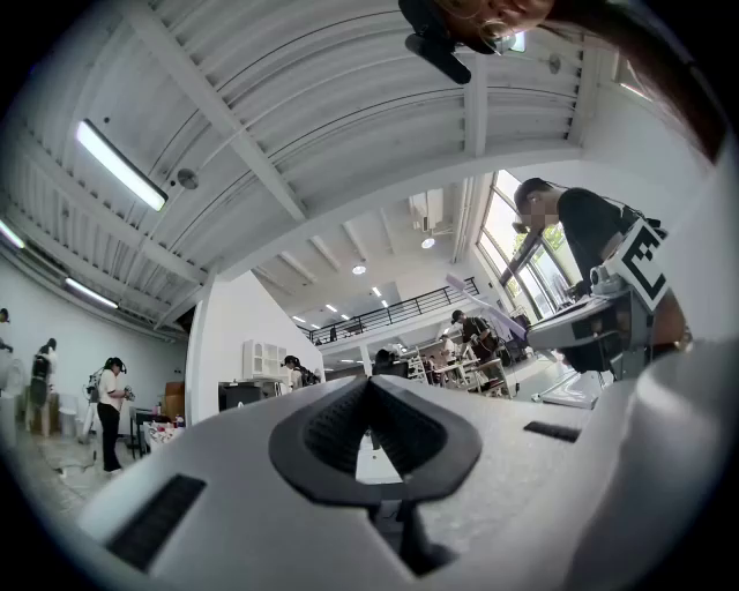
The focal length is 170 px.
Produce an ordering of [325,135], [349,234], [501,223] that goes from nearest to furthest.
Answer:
1. [325,135]
2. [501,223]
3. [349,234]

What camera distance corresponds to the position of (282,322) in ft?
13.966

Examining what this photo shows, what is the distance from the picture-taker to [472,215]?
16.952ft

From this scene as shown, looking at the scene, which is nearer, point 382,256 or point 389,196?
point 389,196

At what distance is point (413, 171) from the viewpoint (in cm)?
148.7

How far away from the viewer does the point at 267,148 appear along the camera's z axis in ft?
3.704

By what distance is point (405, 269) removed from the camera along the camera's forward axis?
7849 millimetres

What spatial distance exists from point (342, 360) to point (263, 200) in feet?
24.551

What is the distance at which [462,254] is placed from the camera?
7.121 meters

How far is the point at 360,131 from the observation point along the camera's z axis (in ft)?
3.932

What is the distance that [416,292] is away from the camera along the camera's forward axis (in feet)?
24.481

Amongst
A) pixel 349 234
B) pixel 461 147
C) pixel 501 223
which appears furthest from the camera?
pixel 349 234

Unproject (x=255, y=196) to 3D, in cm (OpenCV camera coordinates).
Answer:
(-114.3, -98.6, 147.9)

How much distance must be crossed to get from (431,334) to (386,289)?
2.916 metres

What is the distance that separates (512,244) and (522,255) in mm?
660

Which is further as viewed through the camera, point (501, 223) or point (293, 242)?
point (501, 223)

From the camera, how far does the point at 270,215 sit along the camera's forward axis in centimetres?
172.1

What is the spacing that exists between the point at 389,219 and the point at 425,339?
546.7 cm

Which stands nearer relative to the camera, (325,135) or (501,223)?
(325,135)

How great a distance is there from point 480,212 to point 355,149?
551.4 cm

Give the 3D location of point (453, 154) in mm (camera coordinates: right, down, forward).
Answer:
(916, -1473, 1445)

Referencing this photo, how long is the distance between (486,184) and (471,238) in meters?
2.350

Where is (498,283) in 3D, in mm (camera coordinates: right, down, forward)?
(4743, -325, 5410)
